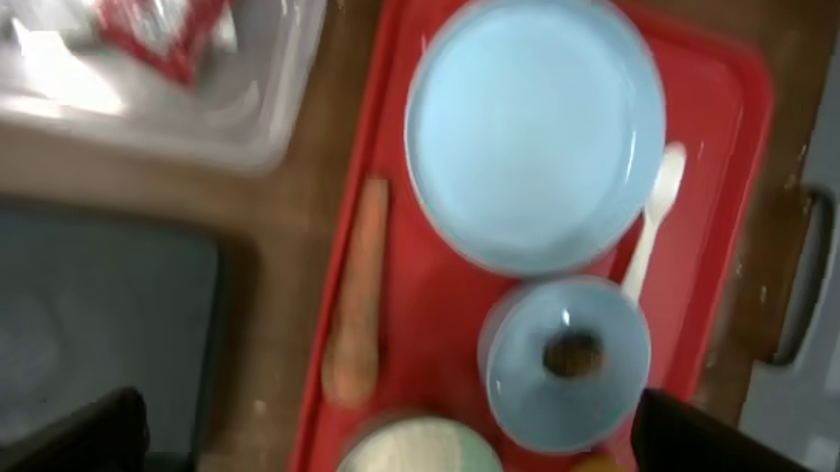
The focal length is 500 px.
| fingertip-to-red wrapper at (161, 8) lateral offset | 12.1 cm left |
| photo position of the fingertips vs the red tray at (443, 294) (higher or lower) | lower |
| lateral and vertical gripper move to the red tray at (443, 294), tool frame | 3.4 cm right, 11.8 cm down |
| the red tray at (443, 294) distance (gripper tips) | 25.7 cm |
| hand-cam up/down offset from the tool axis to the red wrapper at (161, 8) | 6.5 cm up |
